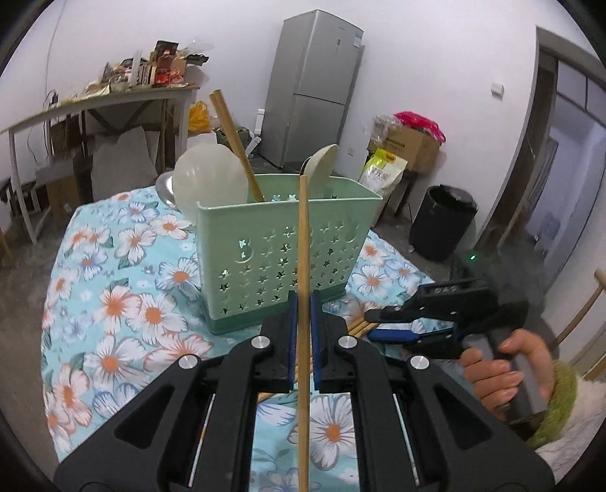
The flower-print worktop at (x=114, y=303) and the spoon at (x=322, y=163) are 0.265 meters apart.
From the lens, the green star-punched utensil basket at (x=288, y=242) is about 0.200 meters away.
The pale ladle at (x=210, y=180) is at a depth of 0.168 meters.
